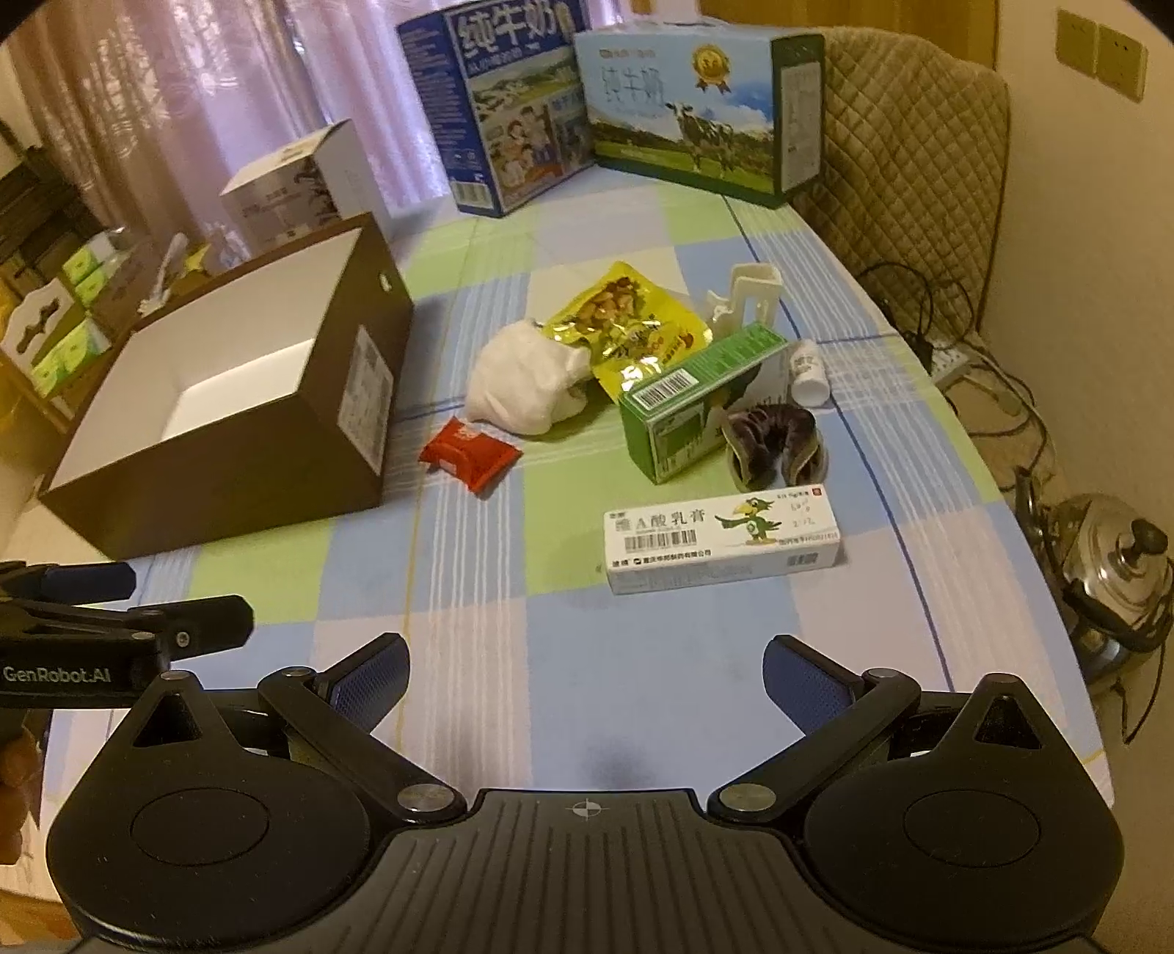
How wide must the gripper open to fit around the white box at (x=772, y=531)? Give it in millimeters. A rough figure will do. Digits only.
46

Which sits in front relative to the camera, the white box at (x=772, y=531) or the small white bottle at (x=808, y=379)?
white box

